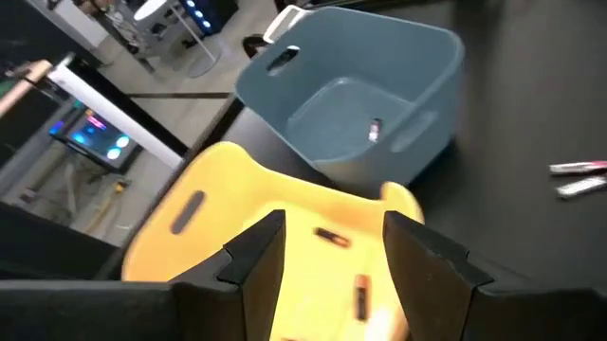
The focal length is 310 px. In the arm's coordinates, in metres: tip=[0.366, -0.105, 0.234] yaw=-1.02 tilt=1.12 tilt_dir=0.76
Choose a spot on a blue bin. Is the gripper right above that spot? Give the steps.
Blue bin: at (358, 69)
Spot straight below the gripper: below the picture
Error right in the picture: about 0.004 m
Error up in the picture: about 0.385 m
Picture right, in the arm's axes = (cos(yaw), sin(yaw)) = (cos(-1.02), sin(-1.02)) = (0.523, -0.852)
Picture up, in the arm's axes = (-sin(yaw), cos(yaw)) = (0.852, 0.523)
Move = error right * picture right + error up * picture up = 0.004 * (0.523, -0.852) + 0.385 * (0.852, 0.523) = (0.330, 0.198) m
Goal = tip + move = (0.366, -0.105) + (0.330, 0.198) = (0.696, 0.093) m
Distance to move = sqrt(0.330^2 + 0.198^2) = 0.385 m
Lined up (within 0.02 m)? 0.385 >= 0.02, so no
